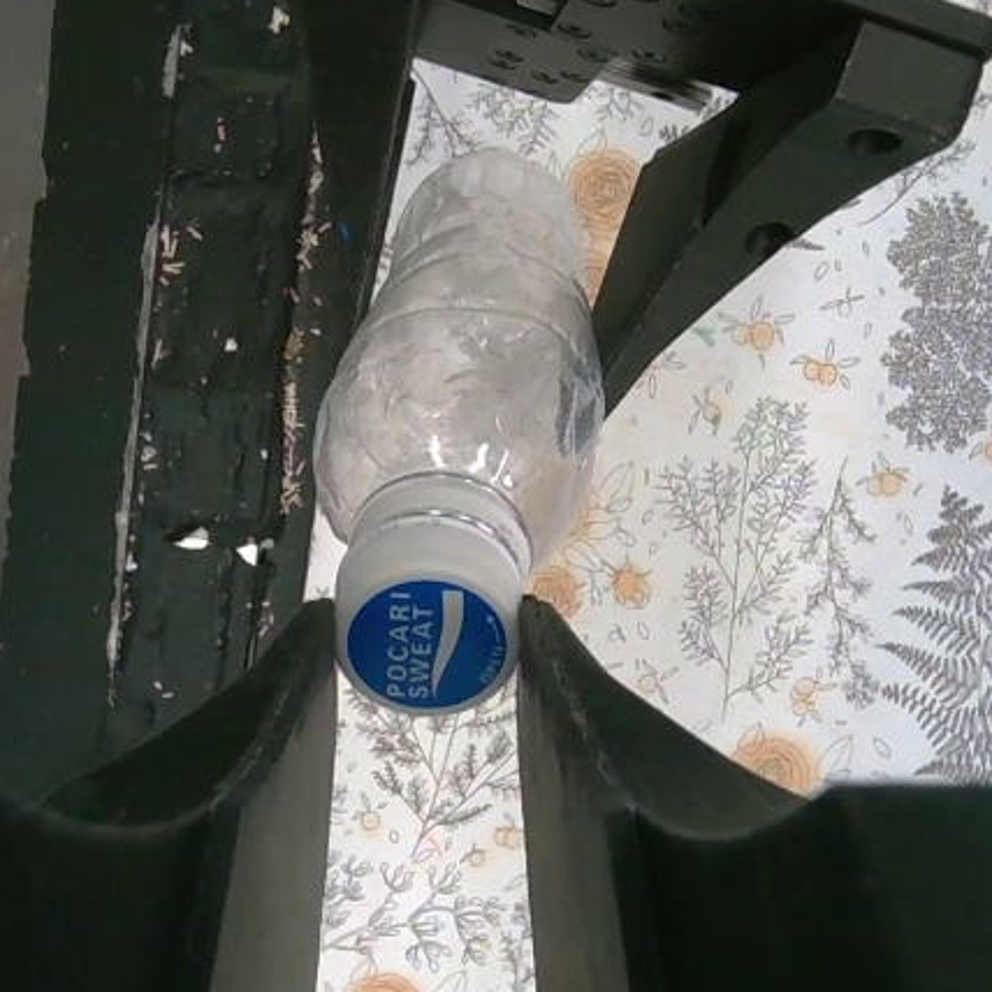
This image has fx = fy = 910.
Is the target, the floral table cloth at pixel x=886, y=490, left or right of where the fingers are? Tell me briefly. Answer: I'd say right.
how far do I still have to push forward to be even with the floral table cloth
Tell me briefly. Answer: That'd be 20.2 cm.
